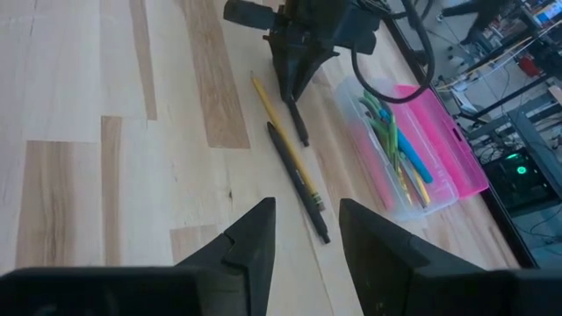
**Relative to my fingertips, how far to the side is the black pencil seen at x=317, y=219?
(A) 26 millimeters right (B) 26 millimeters left**
A

**Relative to my fingertips, how far to the side is the yellow pencil seen at x=268, y=105?
(A) 27 millimeters left (B) 27 millimeters right**
A

**In the approach direction, what's the distance between the fingertips and the black pencil seen at x=317, y=219?
(A) 323 millimeters (B) 1308 millimeters (C) 161 millimeters (D) 650 millimeters**
C

**if the hand moves 500 millimeters straight ahead, does it still fall short of the yellow pencil seen at x=268, y=105
(A) Yes (B) No**
B

